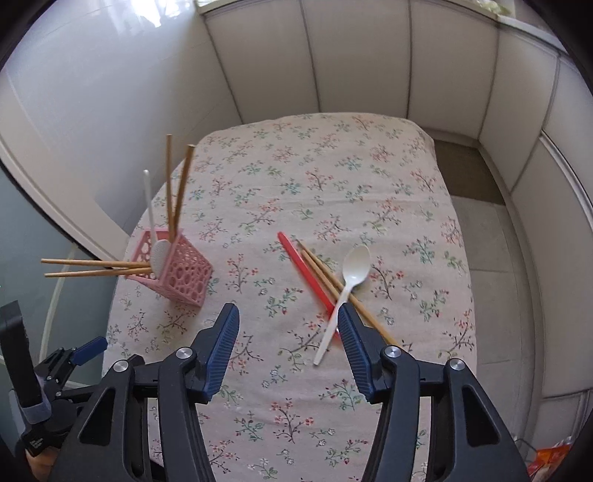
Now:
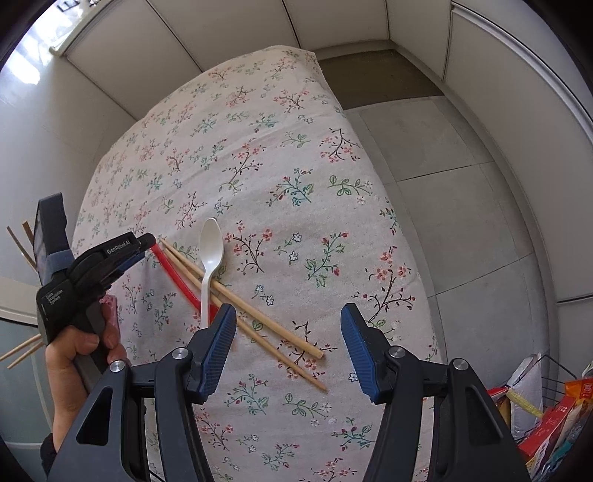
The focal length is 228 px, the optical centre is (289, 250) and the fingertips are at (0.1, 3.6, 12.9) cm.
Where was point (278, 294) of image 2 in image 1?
[397, 318]
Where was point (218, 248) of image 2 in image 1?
[362, 270]
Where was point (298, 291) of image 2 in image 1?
[410, 320]
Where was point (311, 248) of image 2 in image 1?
[426, 294]
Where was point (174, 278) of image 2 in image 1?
[307, 277]
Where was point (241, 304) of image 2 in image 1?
[370, 317]
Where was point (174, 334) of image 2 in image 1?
[287, 325]
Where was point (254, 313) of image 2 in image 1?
[379, 326]
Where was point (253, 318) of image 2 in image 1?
[377, 330]
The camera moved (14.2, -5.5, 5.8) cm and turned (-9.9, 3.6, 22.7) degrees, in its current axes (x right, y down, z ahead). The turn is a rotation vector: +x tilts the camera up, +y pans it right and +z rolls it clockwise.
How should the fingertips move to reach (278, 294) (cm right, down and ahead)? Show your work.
In image 1: (397, 318)
Lens distortion: too large to triangulate
Estimated depth ≈ 20.8 cm
Right of the camera = (x - centre x) · depth / focal length = (278 - 289) · 20.8 / 228 = -1.0 cm
Down from the camera = (y - centre y) · depth / focal length = (294 - 250) · 20.8 / 228 = 4.0 cm
Offset = (right, down, depth) - fingertips = (-1.0, 4.0, 20.8) - (0.1, 3.6, 12.9) = (-1.1, 0.4, 7.9) cm
Would closing now pinch that exact spot? no
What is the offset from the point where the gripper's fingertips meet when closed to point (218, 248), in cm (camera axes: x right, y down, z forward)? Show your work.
In image 1: (362, 270)
Lens distortion: small
Without the rotation = (362, 270) rotated by (9.9, -3.6, -22.7) degrees = (342, 205)
Shift in x = 342 - 218 = 124 px
Pixels from centre = 342 - 289 = 53 px
Depth = (focal length · move right - pixels from centre · move ahead) / shift = (228 · 14.2 - 53 · 5.8) / 124 = (3237.6 - 307.4) / 124 = 2930.2 / 124 = 23.6 cm
Right of the camera ≈ -7.7 cm
Down from the camera ≈ -0.2 cm
Offset = (right, down, depth) - fingertips = (-7.7, -0.2, 23.6) - (0.1, 3.6, 12.9) = (-7.8, -3.8, 10.7) cm
Would closing now pinch that exact spot? no
